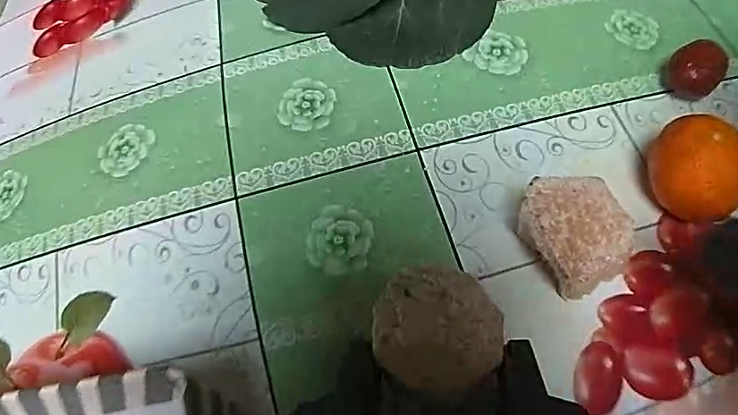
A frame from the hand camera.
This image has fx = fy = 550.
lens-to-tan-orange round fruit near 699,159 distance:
0.14 m.
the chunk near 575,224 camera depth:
0.14 m.
